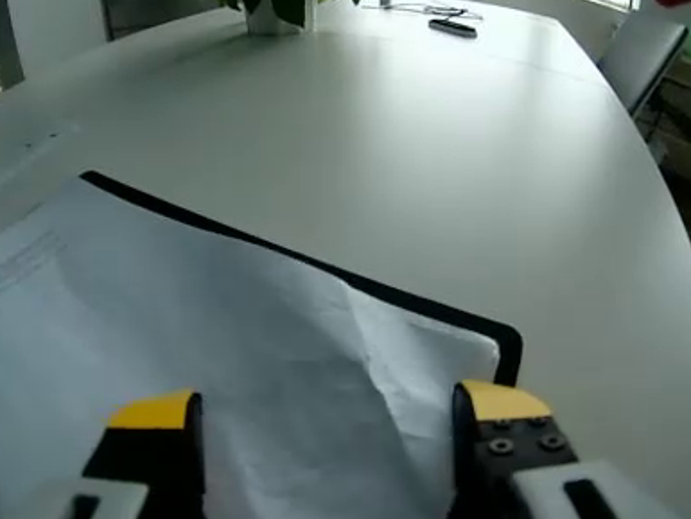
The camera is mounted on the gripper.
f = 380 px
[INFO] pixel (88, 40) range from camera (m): 1.90
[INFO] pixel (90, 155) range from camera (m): 0.27
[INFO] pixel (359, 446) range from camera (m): 0.11
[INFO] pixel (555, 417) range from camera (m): 0.12
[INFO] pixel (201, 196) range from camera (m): 0.22
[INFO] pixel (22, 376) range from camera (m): 0.11
